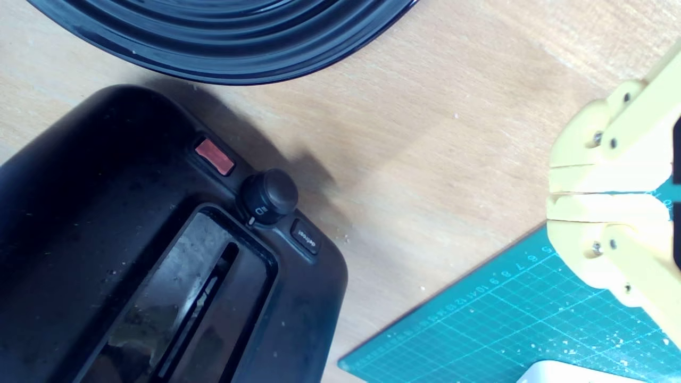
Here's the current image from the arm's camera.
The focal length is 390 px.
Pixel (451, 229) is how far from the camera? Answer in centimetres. 34 centimetres, roughly.
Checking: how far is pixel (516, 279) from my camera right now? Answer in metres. 0.35 metres.
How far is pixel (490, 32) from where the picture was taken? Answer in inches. It's about 9 inches away.
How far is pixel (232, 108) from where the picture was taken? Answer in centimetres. Somewhere near 31 centimetres.
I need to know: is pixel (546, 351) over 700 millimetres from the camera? No.
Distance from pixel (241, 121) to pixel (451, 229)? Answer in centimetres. ~20 centimetres
